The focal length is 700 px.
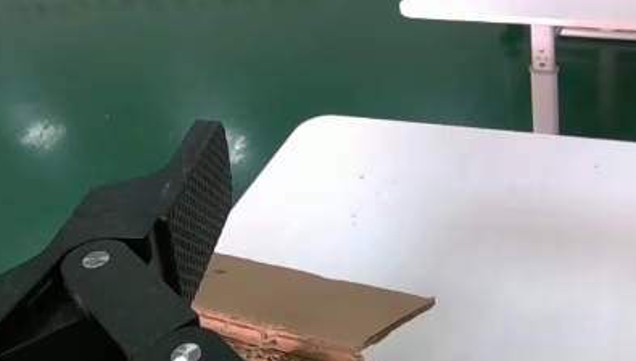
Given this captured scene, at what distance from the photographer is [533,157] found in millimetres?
917

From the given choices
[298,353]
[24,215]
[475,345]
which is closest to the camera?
[298,353]

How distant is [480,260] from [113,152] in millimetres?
1715

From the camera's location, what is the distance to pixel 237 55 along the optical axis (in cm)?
265.5

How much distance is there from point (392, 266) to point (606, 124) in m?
1.308

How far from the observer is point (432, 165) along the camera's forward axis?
93.8cm

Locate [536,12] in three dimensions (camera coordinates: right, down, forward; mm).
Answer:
(412, -316, 1258)

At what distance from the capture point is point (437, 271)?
80.4 cm

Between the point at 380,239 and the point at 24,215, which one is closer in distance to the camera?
the point at 380,239

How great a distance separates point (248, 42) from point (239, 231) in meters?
1.919

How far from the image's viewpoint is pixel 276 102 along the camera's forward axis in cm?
239.2

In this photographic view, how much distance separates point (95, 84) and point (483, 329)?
217.1 centimetres

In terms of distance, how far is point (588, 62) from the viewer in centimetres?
212.9

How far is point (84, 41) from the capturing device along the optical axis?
2875 mm

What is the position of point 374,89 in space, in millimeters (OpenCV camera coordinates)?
(195, -311, 2370)

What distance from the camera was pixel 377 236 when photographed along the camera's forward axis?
2.812ft

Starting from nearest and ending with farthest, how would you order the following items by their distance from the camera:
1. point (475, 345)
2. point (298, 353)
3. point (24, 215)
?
point (298, 353), point (475, 345), point (24, 215)

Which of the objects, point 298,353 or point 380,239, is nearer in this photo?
point 298,353

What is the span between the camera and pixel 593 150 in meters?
0.909

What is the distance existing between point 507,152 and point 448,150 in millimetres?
82

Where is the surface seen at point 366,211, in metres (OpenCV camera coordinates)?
(0.063, 0.039, 0.891)

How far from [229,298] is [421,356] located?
1.051 ft
